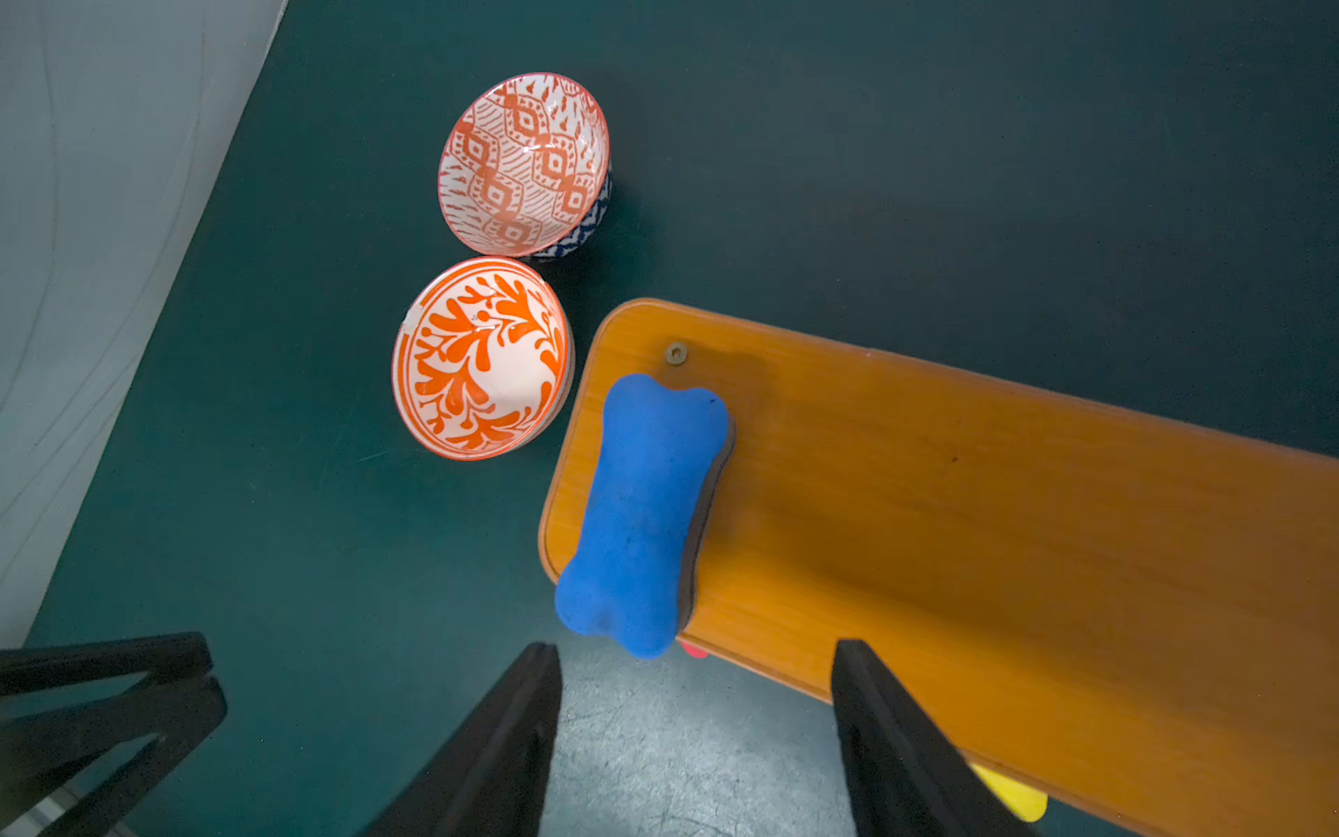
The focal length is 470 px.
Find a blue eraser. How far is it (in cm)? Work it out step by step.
Location: (625, 597)
Endpoints: (588, 501), (703, 531)
Size in the image = √((703 − 588)² + (531 − 501)²) = 119 px
Actual size ≈ 3.4 cm
Depth = focal length × actual size / size in the image = 470 × 3.4 / 119 = 13.4 cm
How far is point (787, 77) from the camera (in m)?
0.337
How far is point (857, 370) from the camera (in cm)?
14.8
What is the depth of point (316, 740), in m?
0.320
